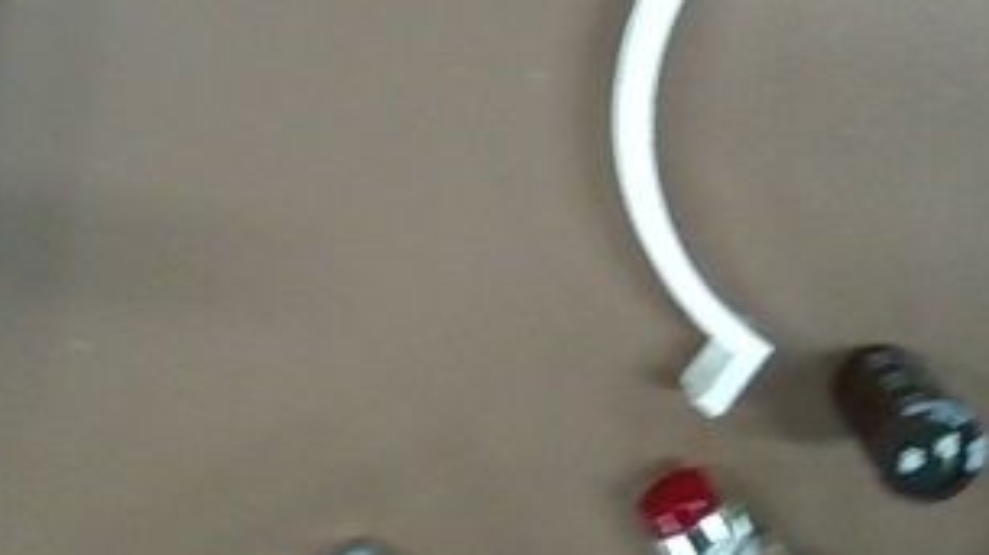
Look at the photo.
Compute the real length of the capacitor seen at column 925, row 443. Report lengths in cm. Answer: approximately 5.1 cm
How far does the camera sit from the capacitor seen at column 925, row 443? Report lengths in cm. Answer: approximately 33.1 cm
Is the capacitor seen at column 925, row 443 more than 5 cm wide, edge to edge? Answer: no
